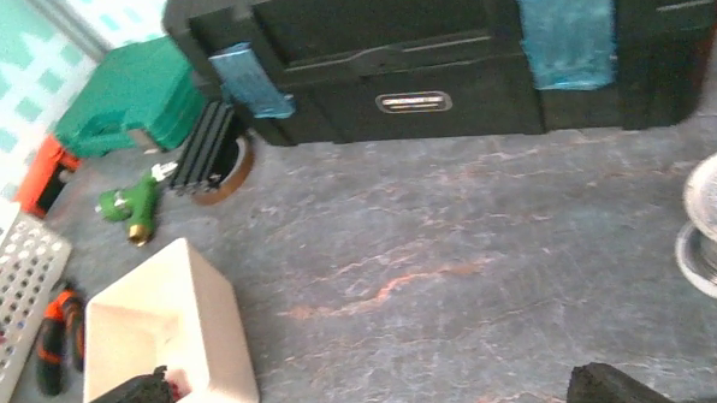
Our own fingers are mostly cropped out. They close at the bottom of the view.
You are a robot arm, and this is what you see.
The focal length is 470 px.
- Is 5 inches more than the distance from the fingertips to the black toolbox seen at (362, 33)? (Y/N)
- N
